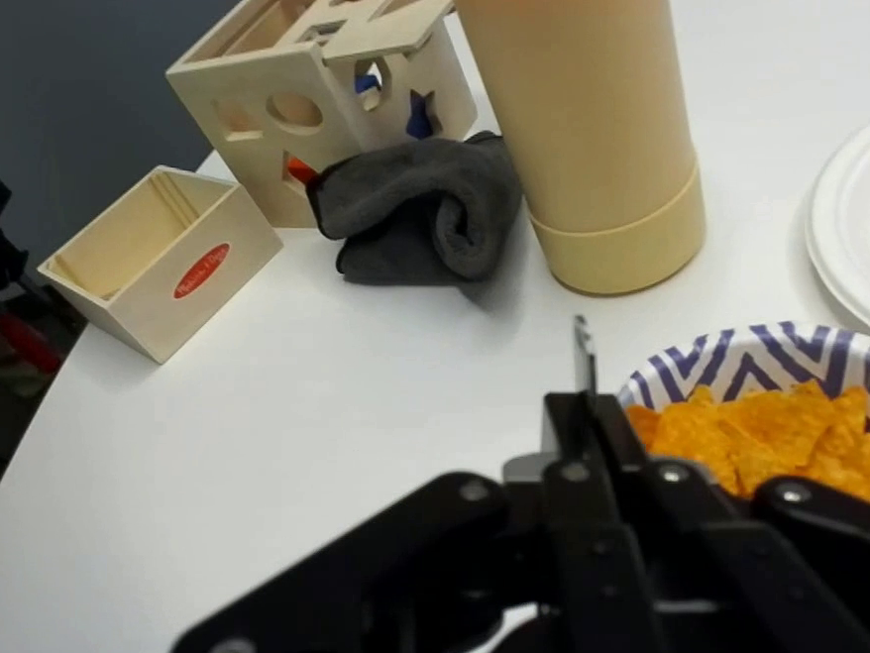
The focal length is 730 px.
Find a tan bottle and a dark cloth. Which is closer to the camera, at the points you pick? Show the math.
Tan bottle: at (574, 55), depth ~ 30.3 cm
Dark cloth: at (420, 199), depth ~ 43.5 cm
Depths: 30.3 < 43.5
Answer: tan bottle
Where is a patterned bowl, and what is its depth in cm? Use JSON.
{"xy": [759, 358], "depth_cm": 31.0}
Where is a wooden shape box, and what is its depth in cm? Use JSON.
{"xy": [164, 256], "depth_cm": 51.1}
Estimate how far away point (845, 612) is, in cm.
8.6
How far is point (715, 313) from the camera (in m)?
0.373
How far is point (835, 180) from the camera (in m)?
0.377
